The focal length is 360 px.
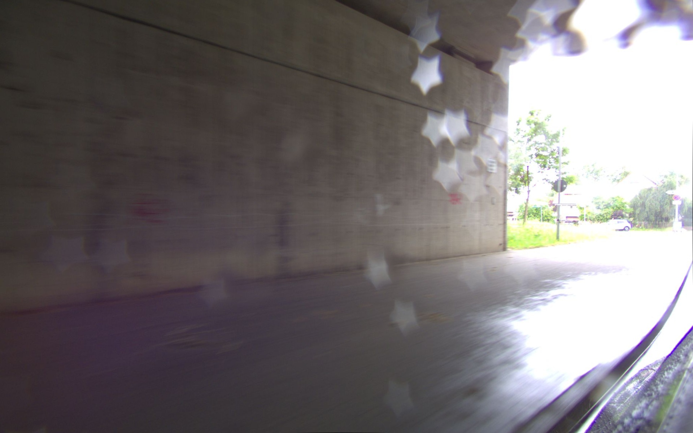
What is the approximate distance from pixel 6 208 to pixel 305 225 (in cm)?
431

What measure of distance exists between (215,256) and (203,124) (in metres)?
2.07

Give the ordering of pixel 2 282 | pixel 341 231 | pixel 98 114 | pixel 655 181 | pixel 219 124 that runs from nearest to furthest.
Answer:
pixel 2 282 < pixel 98 114 < pixel 219 124 < pixel 341 231 < pixel 655 181

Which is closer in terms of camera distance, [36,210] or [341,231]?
[36,210]

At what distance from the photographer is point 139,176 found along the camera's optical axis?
17.1ft

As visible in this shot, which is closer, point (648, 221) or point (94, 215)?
point (94, 215)

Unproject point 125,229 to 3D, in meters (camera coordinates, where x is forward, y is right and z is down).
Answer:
(5.09, -3.08, 0.24)

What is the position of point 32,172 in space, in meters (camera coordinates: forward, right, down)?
(4.46, -3.85, -0.48)

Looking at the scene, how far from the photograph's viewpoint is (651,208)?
4849 cm

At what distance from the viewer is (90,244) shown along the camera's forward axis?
484 cm

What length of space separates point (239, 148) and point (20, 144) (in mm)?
2813

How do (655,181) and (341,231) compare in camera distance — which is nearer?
(341,231)

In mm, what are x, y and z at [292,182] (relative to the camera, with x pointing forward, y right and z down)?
(6862, -952, -553)

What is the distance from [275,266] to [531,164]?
2451cm

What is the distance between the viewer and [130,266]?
515 centimetres

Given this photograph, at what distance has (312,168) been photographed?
713 centimetres

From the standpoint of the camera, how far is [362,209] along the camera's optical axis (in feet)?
26.4

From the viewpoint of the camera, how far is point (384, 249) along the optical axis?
853cm

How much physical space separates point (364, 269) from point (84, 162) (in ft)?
17.7

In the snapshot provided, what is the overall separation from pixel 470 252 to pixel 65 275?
9749 millimetres

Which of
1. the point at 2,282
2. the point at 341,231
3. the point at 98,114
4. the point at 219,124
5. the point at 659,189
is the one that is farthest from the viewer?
the point at 659,189

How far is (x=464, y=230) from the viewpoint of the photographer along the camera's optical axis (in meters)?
10.6

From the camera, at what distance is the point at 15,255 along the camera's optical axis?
14.3ft
